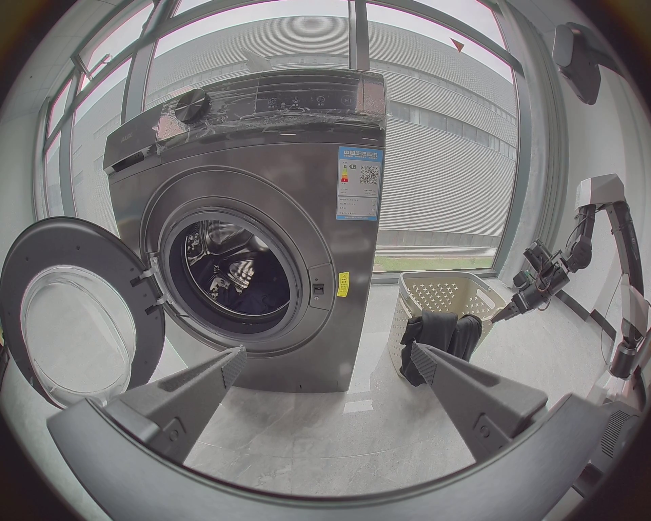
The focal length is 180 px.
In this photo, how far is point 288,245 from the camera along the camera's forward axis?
29.8cm

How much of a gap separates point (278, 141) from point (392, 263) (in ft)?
3.821

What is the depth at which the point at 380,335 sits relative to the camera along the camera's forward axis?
78.3 centimetres

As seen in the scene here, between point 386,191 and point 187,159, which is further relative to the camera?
point 386,191

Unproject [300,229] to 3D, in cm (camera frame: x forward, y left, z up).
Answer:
(28.3, 4.1, 5.0)

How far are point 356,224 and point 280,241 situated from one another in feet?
0.422

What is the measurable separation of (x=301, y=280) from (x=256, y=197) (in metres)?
0.168

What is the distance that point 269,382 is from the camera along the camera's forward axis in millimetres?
486

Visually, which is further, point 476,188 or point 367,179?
point 476,188

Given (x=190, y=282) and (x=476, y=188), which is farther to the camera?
(x=476, y=188)

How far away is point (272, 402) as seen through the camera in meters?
0.493

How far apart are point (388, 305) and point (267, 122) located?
3.352 ft

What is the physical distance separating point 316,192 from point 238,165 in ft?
0.420

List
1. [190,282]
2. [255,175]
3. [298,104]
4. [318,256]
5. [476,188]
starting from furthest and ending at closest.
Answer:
1. [476,188]
2. [190,282]
3. [318,256]
4. [255,175]
5. [298,104]

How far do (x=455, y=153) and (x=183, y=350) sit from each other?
5.759 ft

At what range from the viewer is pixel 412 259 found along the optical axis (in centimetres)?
122.5

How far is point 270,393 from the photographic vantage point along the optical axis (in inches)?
20.58

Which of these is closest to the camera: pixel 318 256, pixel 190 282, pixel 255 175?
pixel 255 175

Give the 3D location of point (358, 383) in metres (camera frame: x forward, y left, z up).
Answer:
(0.574, -0.124, -0.463)

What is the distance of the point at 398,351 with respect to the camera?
1.904 ft

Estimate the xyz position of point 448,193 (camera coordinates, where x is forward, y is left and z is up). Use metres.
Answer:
(1.027, -0.862, 0.470)

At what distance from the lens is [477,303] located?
1.869 ft

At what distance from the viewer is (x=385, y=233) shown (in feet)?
3.801
